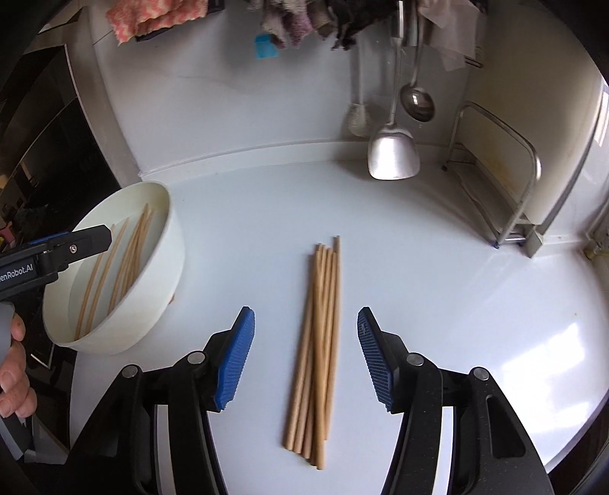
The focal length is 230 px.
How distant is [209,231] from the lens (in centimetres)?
33.1

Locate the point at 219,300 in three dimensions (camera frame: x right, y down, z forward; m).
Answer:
(-0.102, 0.048, 0.260)

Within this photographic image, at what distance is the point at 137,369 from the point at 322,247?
24.9cm

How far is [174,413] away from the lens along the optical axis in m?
0.048

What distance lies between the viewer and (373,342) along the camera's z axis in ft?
0.303

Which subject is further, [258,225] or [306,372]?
[258,225]

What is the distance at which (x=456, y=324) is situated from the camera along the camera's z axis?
0.718 ft

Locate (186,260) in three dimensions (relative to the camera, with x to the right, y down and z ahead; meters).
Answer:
(-0.168, 0.001, 0.300)

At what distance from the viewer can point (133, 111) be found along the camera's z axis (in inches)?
11.68

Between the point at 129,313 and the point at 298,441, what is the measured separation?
0.204 metres

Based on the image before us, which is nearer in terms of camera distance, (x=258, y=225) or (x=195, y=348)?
(x=195, y=348)

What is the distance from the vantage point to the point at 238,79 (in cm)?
29.4

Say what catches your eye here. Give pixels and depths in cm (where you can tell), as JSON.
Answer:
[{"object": "metal spatula", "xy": [392, 152], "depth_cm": 32.9}, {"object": "white brush", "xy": [360, 120], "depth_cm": 34.9}, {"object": "metal rack", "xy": [514, 183]}, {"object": "ladle", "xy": [417, 101], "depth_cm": 27.3}]

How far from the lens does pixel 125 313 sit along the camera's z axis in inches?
7.00

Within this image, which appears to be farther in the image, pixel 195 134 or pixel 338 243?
pixel 195 134

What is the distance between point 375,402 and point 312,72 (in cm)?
45.7

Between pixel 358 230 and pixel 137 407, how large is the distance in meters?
0.302

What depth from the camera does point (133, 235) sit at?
301 mm
